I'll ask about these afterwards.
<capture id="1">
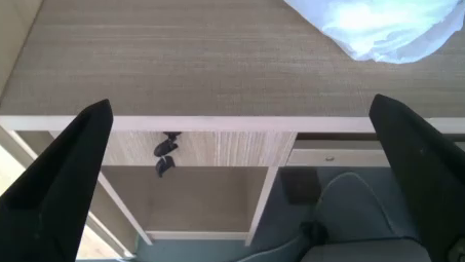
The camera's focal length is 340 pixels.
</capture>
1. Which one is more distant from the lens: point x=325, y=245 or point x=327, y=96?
Point x=325, y=245.
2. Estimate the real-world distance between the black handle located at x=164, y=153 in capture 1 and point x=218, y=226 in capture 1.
~50.1 cm.
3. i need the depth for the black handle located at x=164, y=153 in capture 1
~35.9 cm.
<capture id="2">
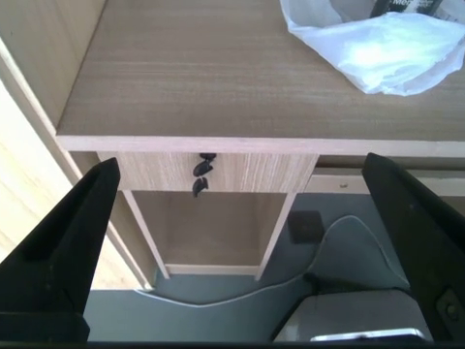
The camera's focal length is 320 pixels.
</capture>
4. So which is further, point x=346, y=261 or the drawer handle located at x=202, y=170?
Point x=346, y=261.
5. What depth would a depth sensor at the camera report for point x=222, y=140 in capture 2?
~34.5 cm.
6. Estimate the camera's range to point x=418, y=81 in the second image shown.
~37.2 cm.
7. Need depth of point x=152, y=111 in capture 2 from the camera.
~35.6 cm.
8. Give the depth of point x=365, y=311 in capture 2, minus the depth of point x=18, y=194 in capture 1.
76.1 cm.
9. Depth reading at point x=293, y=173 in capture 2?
~43.3 cm.
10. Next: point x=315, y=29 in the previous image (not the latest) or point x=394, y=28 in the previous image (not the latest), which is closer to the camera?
Point x=394, y=28 in the previous image (not the latest).
